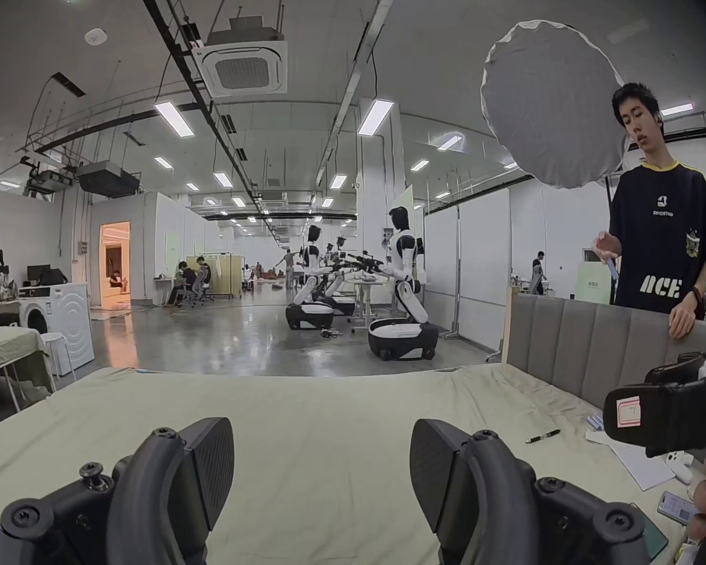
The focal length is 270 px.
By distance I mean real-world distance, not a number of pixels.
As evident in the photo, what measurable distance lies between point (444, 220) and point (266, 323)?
132.93 inches

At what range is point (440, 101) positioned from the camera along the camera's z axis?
18.647 ft

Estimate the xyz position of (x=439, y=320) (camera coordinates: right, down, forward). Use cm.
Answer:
(132.9, 56.5, 401.3)

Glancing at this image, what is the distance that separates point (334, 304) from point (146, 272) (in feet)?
16.709

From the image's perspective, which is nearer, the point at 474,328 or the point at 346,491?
the point at 346,491

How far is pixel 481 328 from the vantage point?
3008 mm

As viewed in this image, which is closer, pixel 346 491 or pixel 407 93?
pixel 346 491

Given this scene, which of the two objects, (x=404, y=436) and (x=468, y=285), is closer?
(x=404, y=436)

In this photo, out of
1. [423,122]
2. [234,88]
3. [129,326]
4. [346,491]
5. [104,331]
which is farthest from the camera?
[423,122]

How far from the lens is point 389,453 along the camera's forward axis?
0.563 meters

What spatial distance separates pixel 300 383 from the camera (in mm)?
984

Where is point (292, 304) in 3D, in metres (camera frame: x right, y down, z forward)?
(-0.906, 0.329, 4.015)

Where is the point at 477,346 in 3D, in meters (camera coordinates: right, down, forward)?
(1.541, 0.751, 3.064)

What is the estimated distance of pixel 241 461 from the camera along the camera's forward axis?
0.482 m

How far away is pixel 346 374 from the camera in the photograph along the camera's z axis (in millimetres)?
2305

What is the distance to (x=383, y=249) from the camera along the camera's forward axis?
20.665 feet

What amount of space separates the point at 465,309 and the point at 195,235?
292.17 inches

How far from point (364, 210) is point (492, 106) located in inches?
206.68

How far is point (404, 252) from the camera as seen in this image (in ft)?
8.521

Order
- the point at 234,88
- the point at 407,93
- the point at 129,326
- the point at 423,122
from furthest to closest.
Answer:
the point at 423,122 → the point at 407,93 → the point at 129,326 → the point at 234,88

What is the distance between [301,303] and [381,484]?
371.3 cm

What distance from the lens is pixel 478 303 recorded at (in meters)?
3.084

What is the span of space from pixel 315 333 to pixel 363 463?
3320 mm
